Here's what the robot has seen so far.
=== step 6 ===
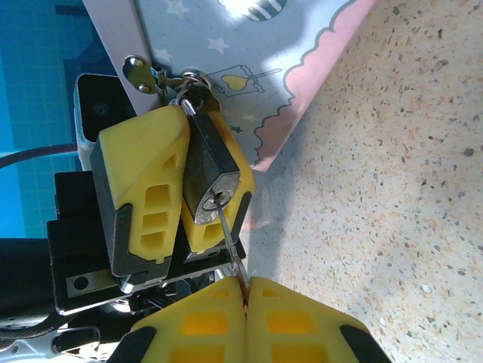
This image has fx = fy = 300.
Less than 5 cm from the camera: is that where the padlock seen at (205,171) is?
No.

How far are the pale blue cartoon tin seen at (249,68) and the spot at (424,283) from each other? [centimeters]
12.0 cm

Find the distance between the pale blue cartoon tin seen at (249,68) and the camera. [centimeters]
I'd estimate 9.4 cm.

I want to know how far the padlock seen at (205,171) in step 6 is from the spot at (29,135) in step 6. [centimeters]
Just about 67.8 cm.

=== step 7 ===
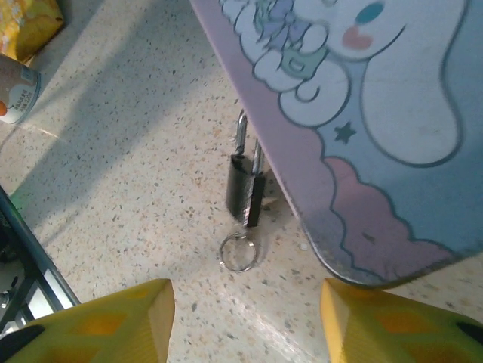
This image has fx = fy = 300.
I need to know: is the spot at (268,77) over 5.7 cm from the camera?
Yes.

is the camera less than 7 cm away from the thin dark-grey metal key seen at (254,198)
No.

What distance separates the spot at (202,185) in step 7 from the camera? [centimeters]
19.3 cm from the camera.

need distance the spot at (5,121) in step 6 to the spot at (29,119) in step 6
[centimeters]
Roughly 4.2 cm.

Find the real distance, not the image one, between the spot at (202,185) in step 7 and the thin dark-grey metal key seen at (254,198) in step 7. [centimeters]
I get 5.8 cm.

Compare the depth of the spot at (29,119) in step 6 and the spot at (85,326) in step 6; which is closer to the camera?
Pretty sure it's the spot at (85,326) in step 6.

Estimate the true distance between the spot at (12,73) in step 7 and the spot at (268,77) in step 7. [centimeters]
About 36.8 cm apart.

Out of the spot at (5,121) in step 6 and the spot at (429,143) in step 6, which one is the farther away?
The spot at (5,121) in step 6, I'd say.

